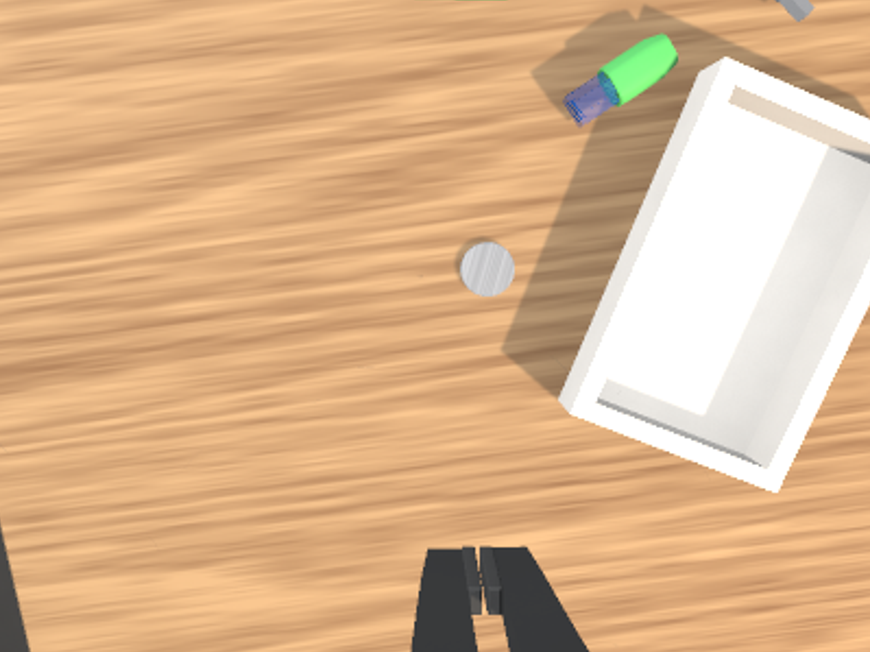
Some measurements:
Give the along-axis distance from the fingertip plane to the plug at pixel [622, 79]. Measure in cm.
12.2 cm
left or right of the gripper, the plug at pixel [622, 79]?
right
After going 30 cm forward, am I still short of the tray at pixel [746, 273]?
no
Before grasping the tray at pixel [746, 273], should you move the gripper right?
yes
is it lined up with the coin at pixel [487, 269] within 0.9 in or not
no
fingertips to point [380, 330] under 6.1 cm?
no
